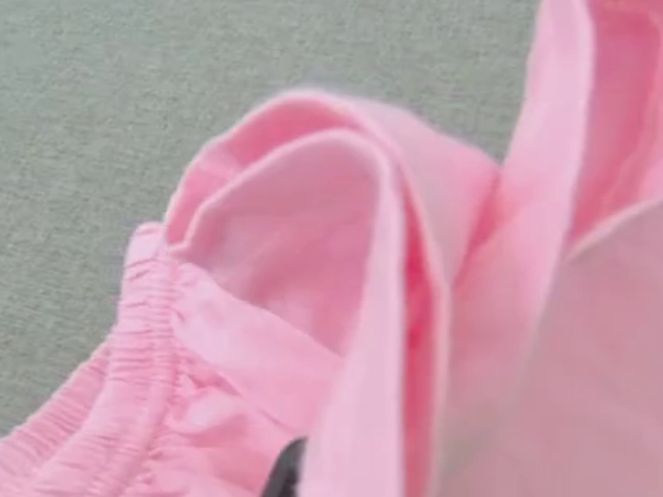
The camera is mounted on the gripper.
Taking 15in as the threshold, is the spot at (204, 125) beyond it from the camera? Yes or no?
No.
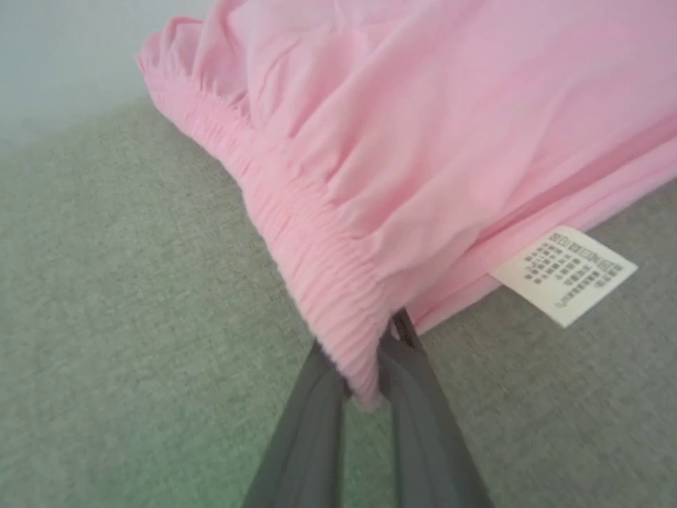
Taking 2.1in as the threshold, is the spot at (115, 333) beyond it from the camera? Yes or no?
Yes.
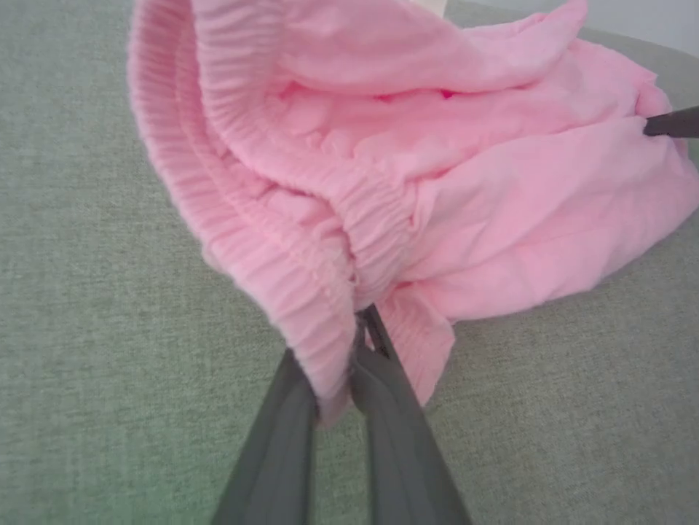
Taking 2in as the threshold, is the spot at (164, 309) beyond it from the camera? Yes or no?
Yes.
